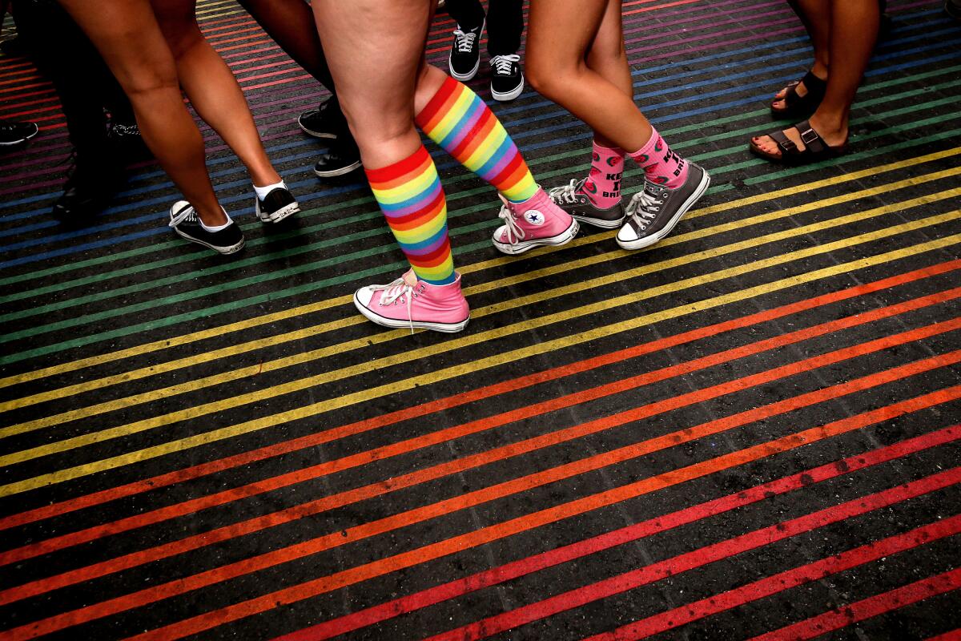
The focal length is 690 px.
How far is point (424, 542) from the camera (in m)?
1.276
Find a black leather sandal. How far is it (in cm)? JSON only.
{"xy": [798, 154], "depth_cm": 181.5}
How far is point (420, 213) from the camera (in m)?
1.320
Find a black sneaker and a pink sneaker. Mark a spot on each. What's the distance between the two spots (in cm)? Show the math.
Black sneaker: at (660, 208), depth ≈ 163.8 cm
Pink sneaker: at (414, 304), depth ≈ 153.2 cm
Gap across the image ≈ 61.5 cm
Depth gap = 163.8 - 153.2 = 10.6 cm
Distance = √(gap across the image² + depth gap²) = √(61.5² + 10.6²) = 62.4 cm
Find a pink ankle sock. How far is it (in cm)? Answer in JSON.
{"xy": [605, 176], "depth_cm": 164.2}
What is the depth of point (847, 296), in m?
1.541
